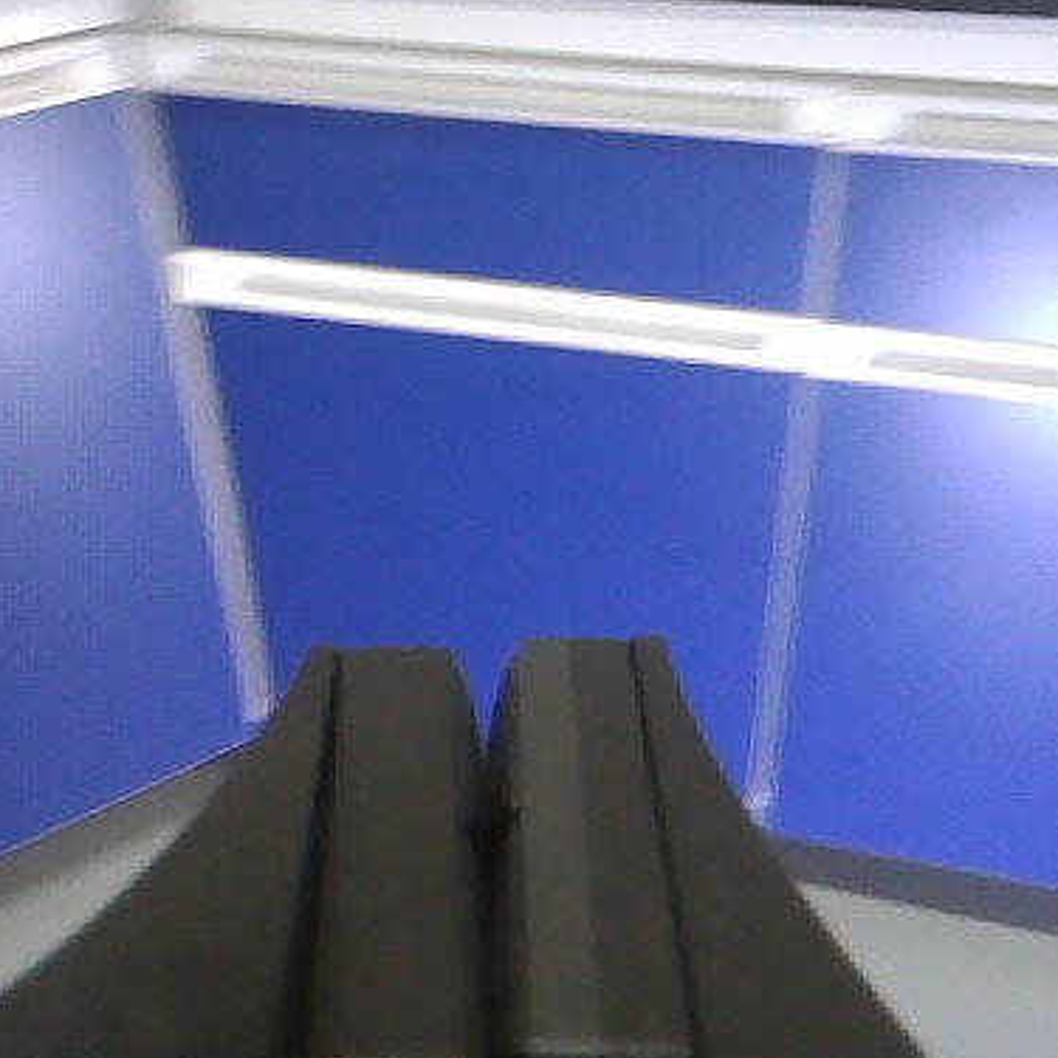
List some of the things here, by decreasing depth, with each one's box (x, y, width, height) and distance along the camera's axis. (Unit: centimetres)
1. blue kitchen cabinet: [212, 313, 578, 466]; 92.6 cm
2. dark blue object: [169, 99, 646, 209]; 75.7 cm

